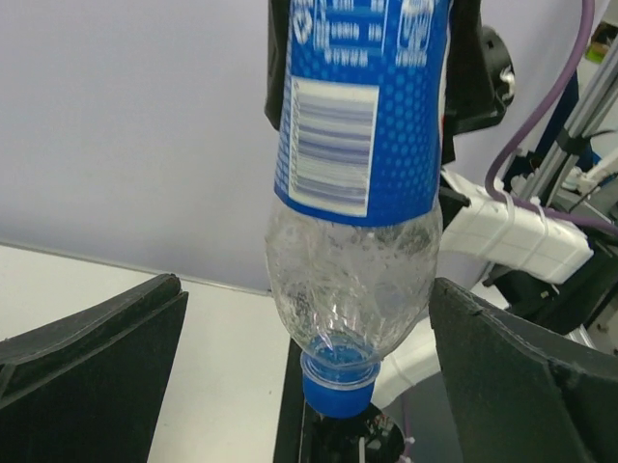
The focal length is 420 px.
Operator: Quick check: is the end effector to the right of the bottle at (x=355, y=240)?
A) Yes B) No
Robot: B) No
Operator: For the blue cap at (x=339, y=385) to reach the bottle at (x=355, y=240), which vertical direction in the image does it need to move?
A) up B) down
Robot: A) up
Operator: would sliding the blue cap at (x=339, y=385) to the right take it further from the gripper?
A) Yes B) No
Robot: A) Yes
